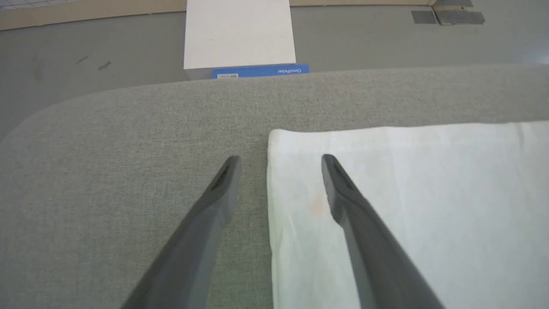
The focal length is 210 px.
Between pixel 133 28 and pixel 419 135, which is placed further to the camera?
pixel 133 28

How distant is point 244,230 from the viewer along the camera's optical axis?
0.152 meters

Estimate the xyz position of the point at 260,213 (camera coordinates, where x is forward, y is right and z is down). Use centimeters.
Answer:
(15.9, -0.9, 5.1)

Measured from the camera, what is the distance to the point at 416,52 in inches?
25.72

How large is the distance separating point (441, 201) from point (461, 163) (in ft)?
0.133

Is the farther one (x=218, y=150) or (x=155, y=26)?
(x=155, y=26)

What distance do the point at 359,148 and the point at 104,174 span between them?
0.707 feet

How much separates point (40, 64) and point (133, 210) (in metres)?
0.877

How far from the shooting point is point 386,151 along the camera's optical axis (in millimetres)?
174

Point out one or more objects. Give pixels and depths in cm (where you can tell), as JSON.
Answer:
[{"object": "floor", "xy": [85, 51], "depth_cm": 65.6}, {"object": "blue label", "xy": [260, 71]}, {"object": "white box", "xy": [239, 34]}]

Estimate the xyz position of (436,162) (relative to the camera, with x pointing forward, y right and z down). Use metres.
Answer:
(0.171, 0.135, 0.014)

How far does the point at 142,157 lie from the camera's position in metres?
0.178

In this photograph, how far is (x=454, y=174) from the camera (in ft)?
0.546

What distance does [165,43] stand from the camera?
2.093ft

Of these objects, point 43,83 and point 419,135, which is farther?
point 43,83

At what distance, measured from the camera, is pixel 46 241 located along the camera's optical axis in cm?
15.8

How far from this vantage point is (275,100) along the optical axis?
18.6 centimetres

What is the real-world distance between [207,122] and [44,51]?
89.0 cm
